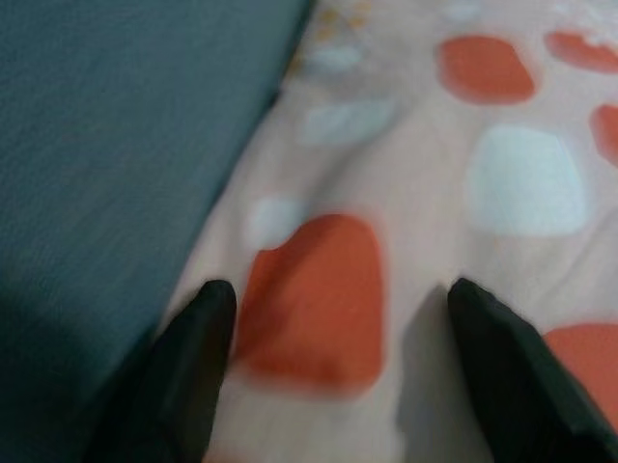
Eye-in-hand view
(1) Need to know the nearer one: point (x=216, y=189) or point (x=58, y=410).
Solution: Point (x=58, y=410)
(2) Compute the norm of the vector from point (x=58, y=410) to point (x=301, y=225).
Solution: 7.7 cm
(3) depth of point (x=301, y=225)
Solution: 12.5 cm
(4) How far is it from point (x=216, y=189) over to point (x=348, y=190)?
Solution: 4.7 cm
